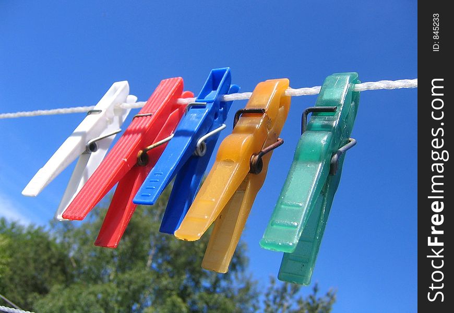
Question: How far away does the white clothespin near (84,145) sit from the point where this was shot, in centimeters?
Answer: Around 28.8 cm.

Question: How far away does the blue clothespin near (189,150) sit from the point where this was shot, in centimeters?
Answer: Around 25.6 cm.

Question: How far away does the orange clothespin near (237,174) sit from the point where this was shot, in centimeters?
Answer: Around 23.1 cm.

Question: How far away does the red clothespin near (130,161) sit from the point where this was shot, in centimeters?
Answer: Around 26.5 cm.

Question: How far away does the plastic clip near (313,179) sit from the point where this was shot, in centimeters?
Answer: Around 21.4 cm.

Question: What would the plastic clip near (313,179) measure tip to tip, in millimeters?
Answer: Around 75 mm.

